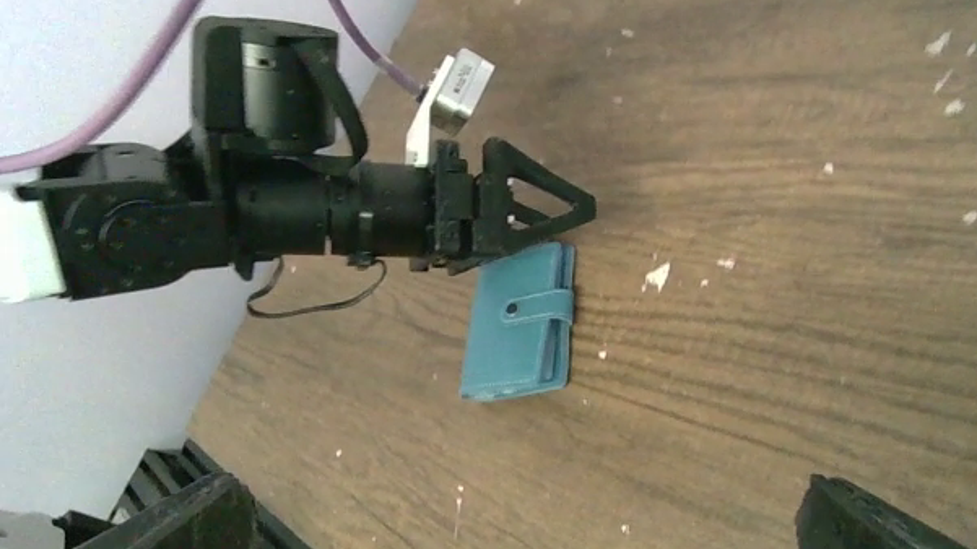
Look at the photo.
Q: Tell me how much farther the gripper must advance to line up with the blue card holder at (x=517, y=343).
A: 27.8 cm
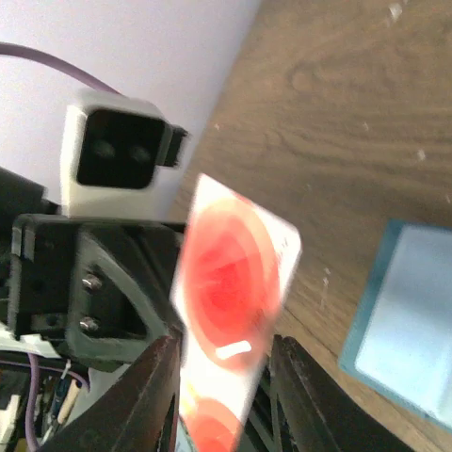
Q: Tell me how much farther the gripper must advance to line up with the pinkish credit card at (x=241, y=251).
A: 1.7 cm
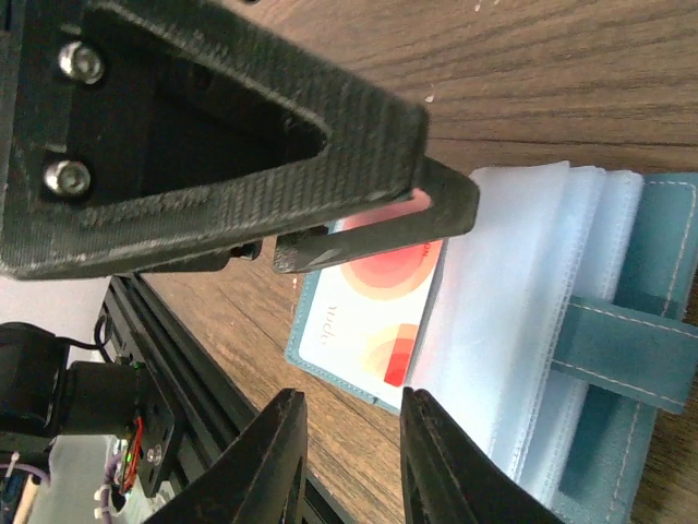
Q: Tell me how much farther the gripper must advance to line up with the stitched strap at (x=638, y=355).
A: 1.7 cm
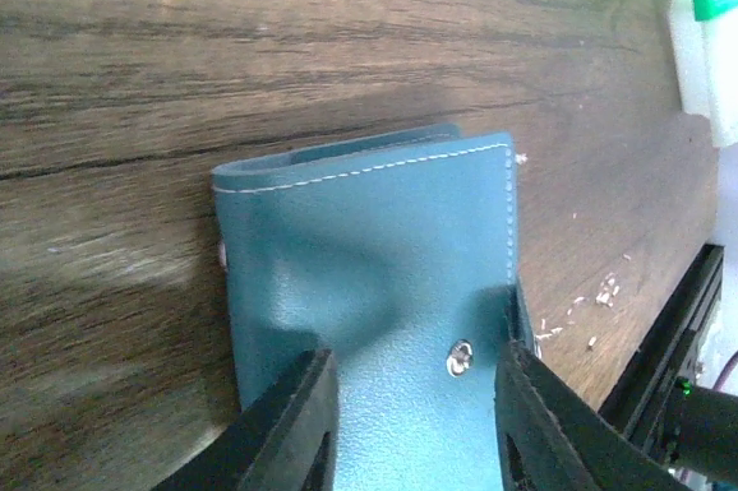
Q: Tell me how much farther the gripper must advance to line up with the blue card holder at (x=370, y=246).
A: 1.4 cm
